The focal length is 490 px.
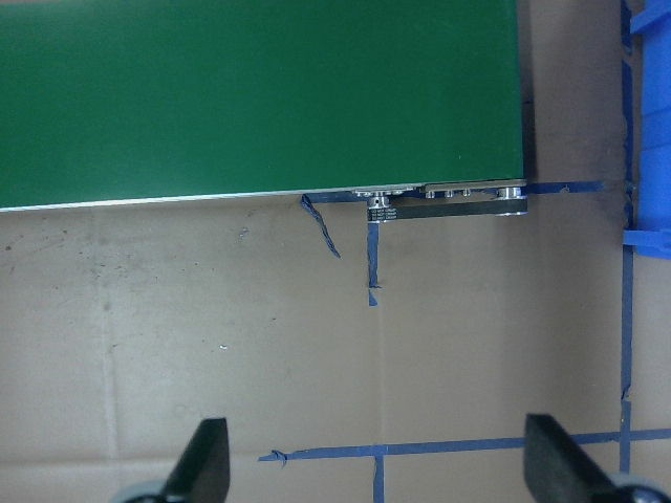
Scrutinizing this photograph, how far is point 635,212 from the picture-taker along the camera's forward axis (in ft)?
1.479

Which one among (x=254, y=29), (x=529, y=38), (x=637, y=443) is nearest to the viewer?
(x=254, y=29)

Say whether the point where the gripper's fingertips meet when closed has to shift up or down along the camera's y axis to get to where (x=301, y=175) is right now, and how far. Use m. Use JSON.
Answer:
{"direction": "up", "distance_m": 0.116}

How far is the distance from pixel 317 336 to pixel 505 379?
0.601 ft

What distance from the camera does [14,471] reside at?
0.456m

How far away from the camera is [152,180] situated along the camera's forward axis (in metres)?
0.369

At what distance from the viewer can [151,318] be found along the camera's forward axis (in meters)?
0.448

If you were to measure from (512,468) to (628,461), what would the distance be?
11.5cm

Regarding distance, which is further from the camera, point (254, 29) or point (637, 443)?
point (637, 443)

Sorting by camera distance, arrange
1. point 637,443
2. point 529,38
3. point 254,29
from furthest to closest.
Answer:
point 637,443 → point 529,38 → point 254,29

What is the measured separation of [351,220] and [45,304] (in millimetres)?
290

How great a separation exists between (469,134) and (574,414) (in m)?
0.290

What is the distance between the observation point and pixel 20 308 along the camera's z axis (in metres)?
0.445

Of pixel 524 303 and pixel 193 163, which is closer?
pixel 193 163

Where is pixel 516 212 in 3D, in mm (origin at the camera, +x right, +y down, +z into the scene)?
(138, -30, 376)

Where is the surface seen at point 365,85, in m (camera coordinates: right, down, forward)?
(0.021, -0.126, 0.371)

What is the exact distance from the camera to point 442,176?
0.373 m

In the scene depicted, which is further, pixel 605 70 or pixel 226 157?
pixel 605 70

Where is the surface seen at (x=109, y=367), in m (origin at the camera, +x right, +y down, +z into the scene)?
(-0.211, 0.107, 0.451)

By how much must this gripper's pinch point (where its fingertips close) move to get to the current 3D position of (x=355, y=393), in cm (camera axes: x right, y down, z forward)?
(0.5, 7.6, 29.8)

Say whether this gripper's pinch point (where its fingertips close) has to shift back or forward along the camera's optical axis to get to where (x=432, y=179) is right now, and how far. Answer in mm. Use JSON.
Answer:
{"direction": "forward", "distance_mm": 213}

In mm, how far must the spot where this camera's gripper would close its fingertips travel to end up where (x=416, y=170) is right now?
249

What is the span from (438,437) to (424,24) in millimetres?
363

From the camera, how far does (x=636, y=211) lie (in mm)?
451

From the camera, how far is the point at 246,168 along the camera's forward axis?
0.370 m

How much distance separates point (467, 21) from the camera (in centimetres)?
36.9

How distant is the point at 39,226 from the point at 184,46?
216mm
